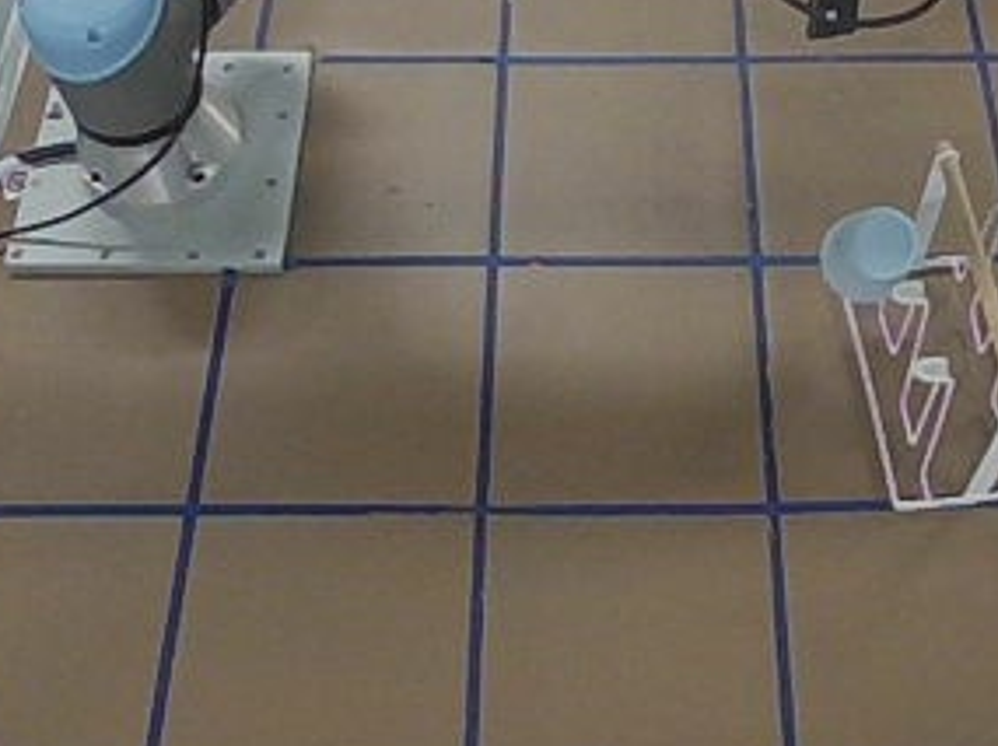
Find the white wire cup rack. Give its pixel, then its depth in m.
(957, 397), 1.111 m
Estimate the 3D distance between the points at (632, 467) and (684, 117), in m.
0.372
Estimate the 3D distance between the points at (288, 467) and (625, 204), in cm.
38.7
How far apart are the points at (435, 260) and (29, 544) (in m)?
0.413
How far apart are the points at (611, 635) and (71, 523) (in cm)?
45.1
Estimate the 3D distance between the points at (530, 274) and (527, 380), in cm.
10.7
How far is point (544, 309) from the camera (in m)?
1.155
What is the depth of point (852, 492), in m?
1.063
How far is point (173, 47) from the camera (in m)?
1.069
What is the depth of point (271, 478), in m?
1.079
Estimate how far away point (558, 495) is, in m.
1.068
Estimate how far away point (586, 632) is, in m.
1.011
